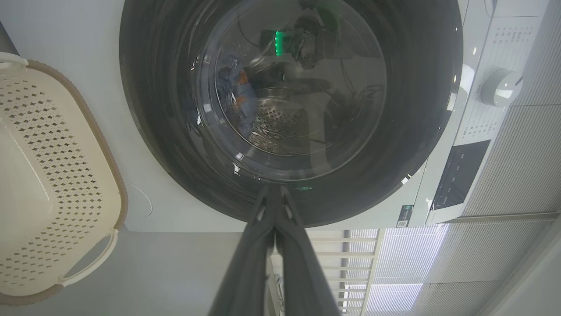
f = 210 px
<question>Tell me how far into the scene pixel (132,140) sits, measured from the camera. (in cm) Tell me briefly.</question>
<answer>In this image, the depth of pixel (132,140) is roughly 39.6 cm.</answer>
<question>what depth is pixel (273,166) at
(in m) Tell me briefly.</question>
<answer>Measured from the camera, pixel (273,166) is 0.419 m away.</answer>
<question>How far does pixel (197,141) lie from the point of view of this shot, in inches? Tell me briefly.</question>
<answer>Along the camera's viewing axis, pixel (197,141) is 14.4 in out.</answer>
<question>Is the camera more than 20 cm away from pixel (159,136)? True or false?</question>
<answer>True</answer>
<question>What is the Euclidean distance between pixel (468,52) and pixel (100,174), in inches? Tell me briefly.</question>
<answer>Measured point to point, pixel (468,52) and pixel (100,174) are 24.9 in apart.</answer>
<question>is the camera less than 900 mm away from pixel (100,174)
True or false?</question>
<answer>True</answer>
